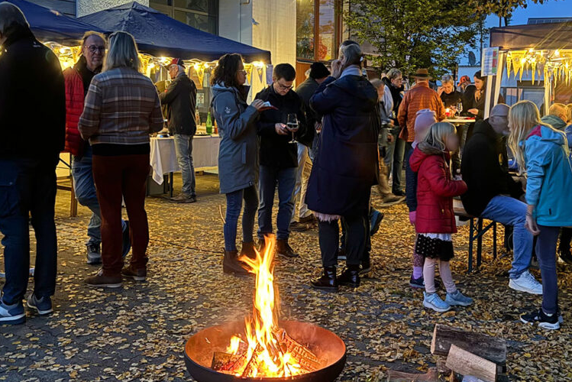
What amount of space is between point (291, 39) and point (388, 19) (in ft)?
9.67

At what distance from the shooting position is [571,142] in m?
7.35

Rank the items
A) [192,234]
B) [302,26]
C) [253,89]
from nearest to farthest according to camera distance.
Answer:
[192,234] < [253,89] < [302,26]

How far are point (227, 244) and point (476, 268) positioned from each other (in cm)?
257

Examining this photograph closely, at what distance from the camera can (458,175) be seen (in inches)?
297

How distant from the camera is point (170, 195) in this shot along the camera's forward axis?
11068 millimetres

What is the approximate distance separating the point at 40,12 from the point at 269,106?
201 inches

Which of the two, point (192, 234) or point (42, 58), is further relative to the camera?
point (192, 234)

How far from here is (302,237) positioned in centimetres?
812

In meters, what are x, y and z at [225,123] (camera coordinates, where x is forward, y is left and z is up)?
(5.97, 0.55, 0.61)

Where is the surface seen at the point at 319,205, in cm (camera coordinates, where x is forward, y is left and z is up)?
(579, -29, -12)

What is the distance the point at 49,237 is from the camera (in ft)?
16.4

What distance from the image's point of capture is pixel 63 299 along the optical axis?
5.42 meters

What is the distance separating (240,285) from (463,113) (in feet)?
33.8

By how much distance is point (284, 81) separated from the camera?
6.63 metres

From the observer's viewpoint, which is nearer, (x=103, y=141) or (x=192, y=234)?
(x=103, y=141)

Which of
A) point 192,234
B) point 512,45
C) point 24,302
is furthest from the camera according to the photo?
point 512,45

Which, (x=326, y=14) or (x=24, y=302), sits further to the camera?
(x=326, y=14)

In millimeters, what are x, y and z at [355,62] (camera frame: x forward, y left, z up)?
(5737, -601, 1116)

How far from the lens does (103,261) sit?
5.78 m

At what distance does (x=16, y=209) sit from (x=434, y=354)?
10.2 ft

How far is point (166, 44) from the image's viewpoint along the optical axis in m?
10.9

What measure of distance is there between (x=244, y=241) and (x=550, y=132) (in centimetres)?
296
